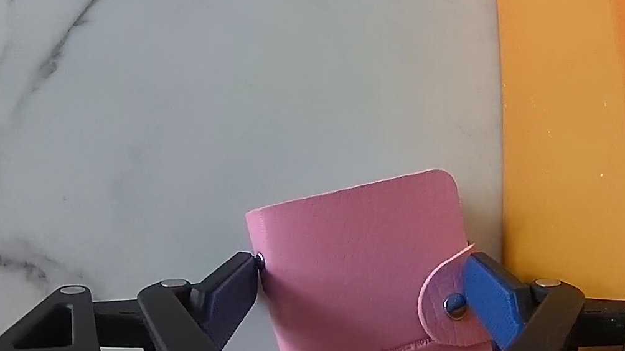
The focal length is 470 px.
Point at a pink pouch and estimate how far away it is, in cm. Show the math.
Position in the image: (364, 264)
Endpoints: (273, 322), (461, 280)
Size in the image = sqrt((461 - 273)^2 + (322 - 280)^2) = 193 px
Actual size ≈ 6.0 cm
Depth = focal length * actual size / size in the image = 470 * 6.0 / 193 = 14.6 cm
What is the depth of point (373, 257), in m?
0.139
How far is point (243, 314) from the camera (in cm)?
12.3
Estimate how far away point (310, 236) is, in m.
0.138
